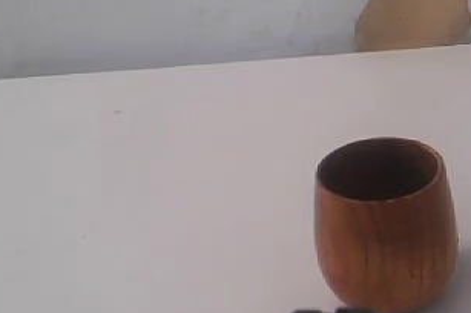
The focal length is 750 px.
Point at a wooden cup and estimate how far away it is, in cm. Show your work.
Location: (385, 224)
Edges: (315, 236), (454, 219)
Apparent span = √((454 - 315)² + (236 - 219)²) = 140 px
Physical span ≈ 7.1 cm
Distance from the camera = focal length · physical span / apparent span = 750 · 7.1 / 140 = 38.0 cm
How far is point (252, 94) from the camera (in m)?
0.675
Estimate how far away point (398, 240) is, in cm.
36.2
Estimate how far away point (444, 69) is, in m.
0.669
